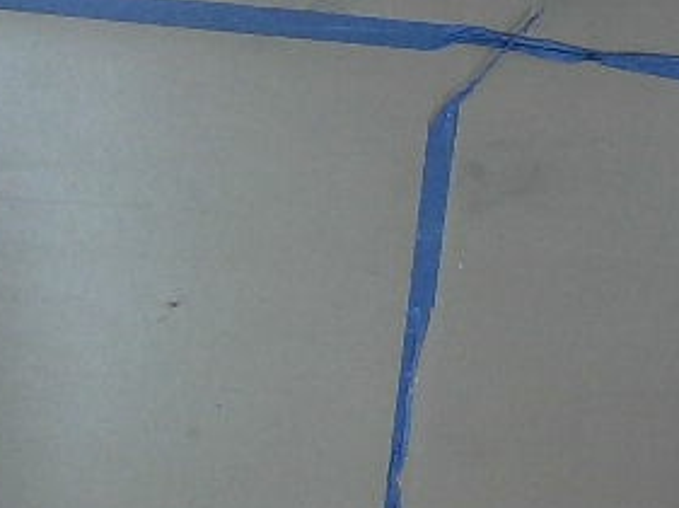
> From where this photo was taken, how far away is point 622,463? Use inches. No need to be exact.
17 in.
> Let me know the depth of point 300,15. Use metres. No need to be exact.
0.39 m.
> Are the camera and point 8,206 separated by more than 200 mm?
Yes.
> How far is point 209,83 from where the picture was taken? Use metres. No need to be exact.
0.40 m.
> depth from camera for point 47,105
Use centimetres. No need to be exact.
41 cm.
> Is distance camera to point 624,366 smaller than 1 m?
Yes.
